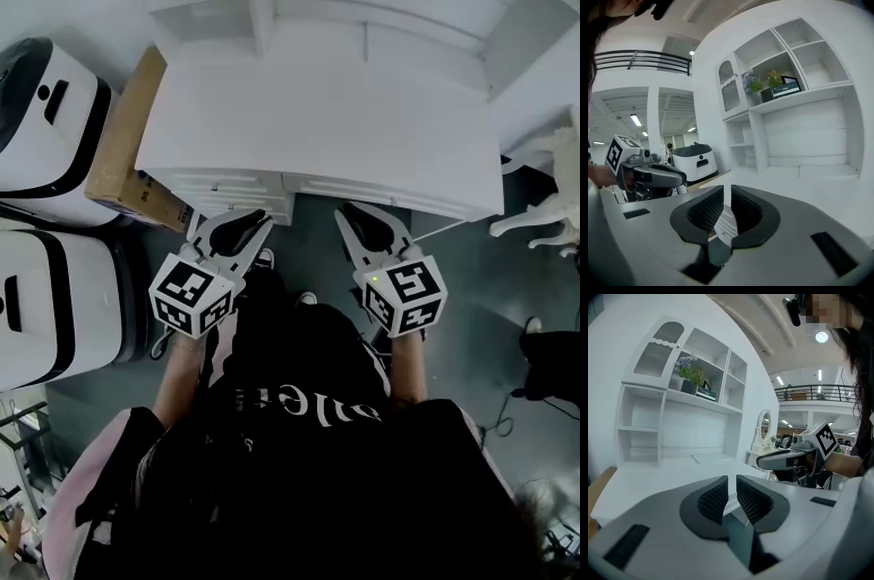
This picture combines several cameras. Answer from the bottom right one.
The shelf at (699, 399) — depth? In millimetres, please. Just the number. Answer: 563
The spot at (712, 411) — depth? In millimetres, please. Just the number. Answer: 897
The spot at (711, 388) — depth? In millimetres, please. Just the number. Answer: 781
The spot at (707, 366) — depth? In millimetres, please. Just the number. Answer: 567
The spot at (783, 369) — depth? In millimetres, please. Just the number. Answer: 3444
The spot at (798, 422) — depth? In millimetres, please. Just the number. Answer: 4715
